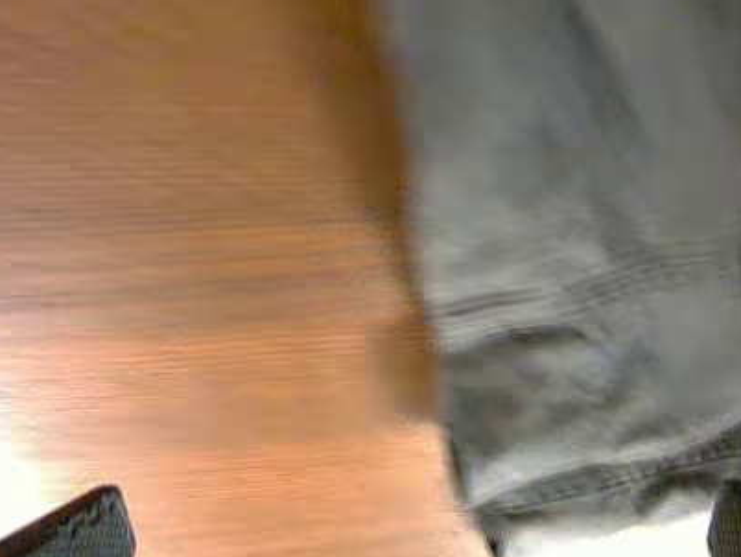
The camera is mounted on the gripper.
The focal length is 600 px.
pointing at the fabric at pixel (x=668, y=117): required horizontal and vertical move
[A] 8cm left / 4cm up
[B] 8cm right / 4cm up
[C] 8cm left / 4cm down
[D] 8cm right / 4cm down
[B] 8cm right / 4cm up
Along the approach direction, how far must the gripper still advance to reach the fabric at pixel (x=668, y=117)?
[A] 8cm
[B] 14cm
[B] 14cm
